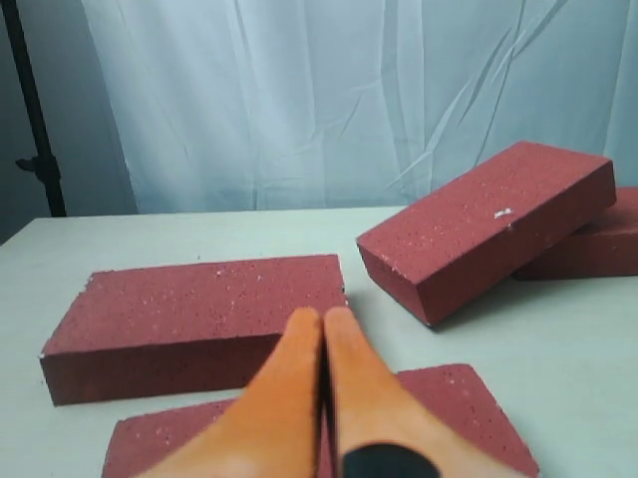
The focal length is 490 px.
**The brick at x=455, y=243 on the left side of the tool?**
no

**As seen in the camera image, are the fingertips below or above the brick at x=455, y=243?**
In the camera image, the fingertips are below the brick at x=455, y=243.

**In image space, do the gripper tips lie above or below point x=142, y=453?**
In the photo, the gripper tips are above point x=142, y=453.

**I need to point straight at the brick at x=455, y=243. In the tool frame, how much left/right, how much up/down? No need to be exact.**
Shift 5 inches to the right and 4 inches down.

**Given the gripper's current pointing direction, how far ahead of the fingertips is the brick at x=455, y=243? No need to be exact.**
12 inches from the fingertips.

